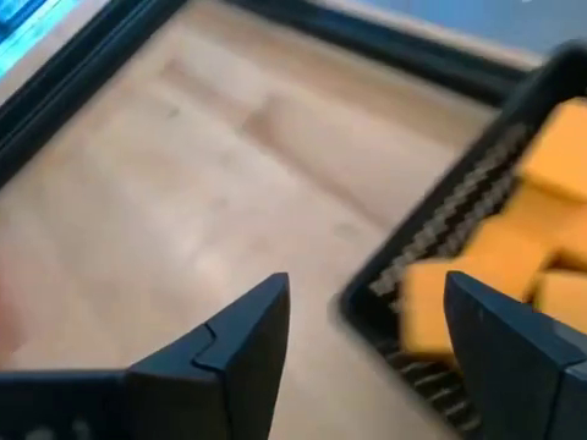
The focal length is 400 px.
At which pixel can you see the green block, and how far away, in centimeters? green block not found
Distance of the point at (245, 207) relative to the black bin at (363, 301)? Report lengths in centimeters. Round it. 13
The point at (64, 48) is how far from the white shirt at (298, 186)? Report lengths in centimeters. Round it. white shirt not visible
